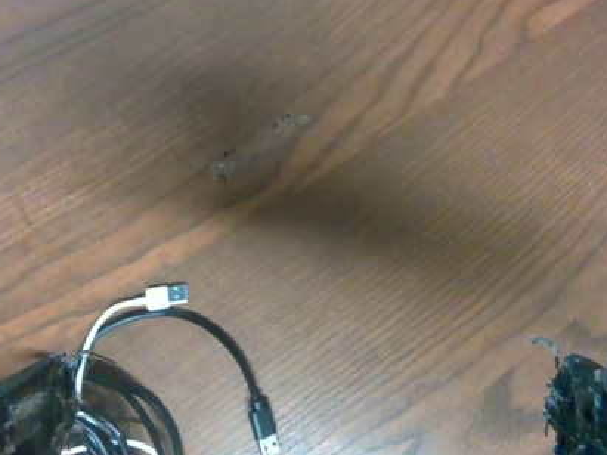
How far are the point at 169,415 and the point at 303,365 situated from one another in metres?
0.091

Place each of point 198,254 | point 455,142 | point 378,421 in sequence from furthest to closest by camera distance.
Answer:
point 455,142 > point 198,254 > point 378,421

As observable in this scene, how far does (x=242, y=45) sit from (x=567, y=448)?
0.349 meters

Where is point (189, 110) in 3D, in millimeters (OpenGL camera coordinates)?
(-84, 87, -357)

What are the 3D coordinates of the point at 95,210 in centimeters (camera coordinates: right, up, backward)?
(-14.7, 1.2, -33.6)

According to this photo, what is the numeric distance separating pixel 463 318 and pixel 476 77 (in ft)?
0.600

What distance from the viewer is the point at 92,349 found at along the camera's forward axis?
313 millimetres

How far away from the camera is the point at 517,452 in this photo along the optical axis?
29.9 cm

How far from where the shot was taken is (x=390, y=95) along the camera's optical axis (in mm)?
361

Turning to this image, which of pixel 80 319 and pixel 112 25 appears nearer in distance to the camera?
pixel 80 319

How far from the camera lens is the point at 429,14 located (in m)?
0.380

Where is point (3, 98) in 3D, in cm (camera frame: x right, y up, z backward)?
(-22.5, 9.7, -35.7)

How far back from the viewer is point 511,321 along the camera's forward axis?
1.050ft

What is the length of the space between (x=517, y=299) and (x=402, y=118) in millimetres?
152

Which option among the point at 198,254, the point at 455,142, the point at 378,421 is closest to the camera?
the point at 378,421

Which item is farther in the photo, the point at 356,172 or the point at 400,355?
the point at 356,172

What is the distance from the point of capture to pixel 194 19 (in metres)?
0.376

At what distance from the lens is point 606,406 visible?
8.0 cm

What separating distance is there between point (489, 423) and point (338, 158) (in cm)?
20.4

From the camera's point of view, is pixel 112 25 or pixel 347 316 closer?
pixel 347 316

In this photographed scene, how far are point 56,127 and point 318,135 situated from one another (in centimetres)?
19.3

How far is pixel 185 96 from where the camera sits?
0.359 m

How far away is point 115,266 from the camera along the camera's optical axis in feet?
1.072
